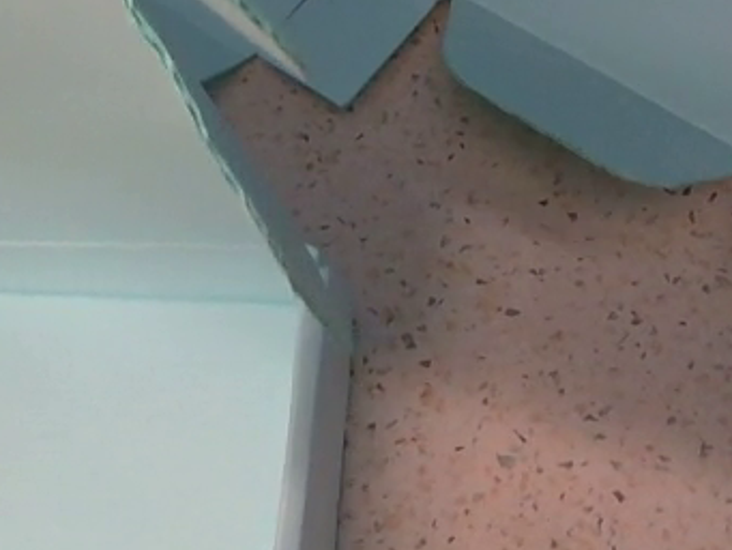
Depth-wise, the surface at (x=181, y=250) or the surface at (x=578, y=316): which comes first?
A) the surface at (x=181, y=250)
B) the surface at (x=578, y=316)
A
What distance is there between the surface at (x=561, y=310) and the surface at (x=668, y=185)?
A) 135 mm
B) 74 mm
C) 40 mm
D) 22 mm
C
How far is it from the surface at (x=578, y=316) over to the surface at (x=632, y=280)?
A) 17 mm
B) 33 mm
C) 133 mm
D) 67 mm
A
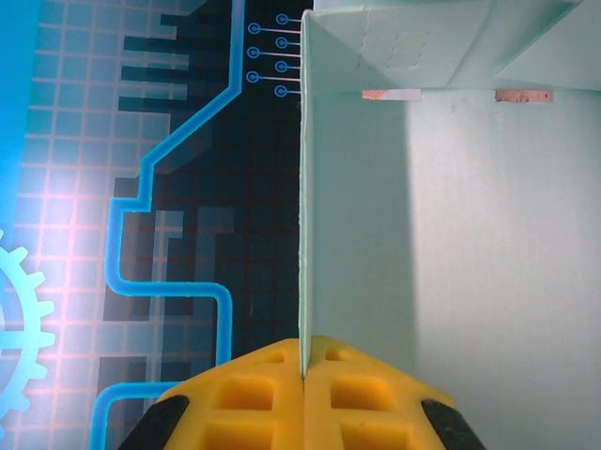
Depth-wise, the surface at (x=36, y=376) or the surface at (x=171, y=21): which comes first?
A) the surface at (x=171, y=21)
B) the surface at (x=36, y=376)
B
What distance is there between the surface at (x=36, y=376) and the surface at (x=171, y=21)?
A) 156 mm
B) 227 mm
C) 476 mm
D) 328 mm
C
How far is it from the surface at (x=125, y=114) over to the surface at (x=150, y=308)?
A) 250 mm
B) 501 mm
A
